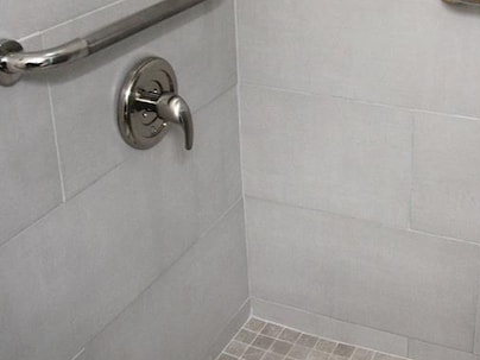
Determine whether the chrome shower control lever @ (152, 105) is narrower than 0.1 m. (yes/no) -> no
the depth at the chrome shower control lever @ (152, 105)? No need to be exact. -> 1.8 m
